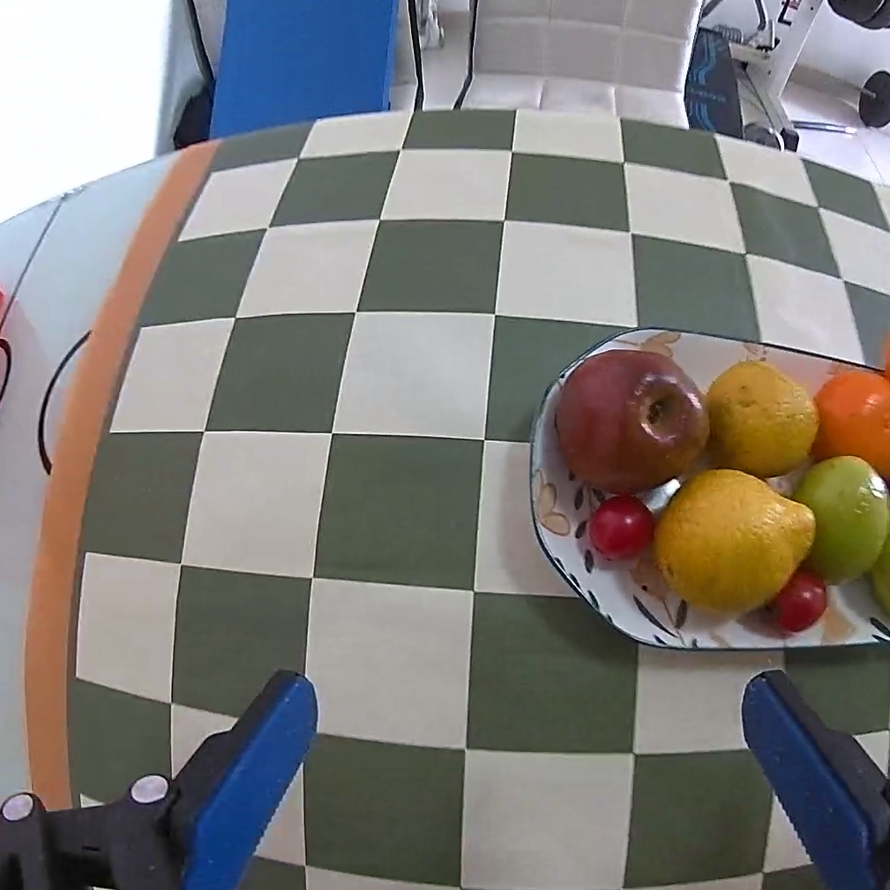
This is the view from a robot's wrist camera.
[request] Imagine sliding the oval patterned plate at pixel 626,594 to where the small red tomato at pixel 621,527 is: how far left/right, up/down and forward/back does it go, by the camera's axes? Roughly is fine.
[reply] 0 centimeters left, 3 centimeters up and 1 centimeter back
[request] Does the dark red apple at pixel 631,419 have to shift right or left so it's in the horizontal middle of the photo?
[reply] Left
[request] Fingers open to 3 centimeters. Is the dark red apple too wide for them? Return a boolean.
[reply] True
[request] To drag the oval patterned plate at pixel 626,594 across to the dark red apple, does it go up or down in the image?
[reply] Up
